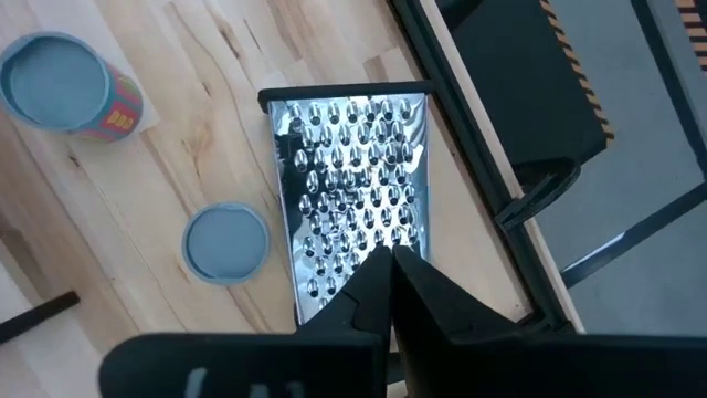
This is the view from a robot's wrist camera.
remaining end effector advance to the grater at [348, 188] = 0.15 m.
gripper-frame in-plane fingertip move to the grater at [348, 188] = Left by 0.02 m and down by 0.03 m.
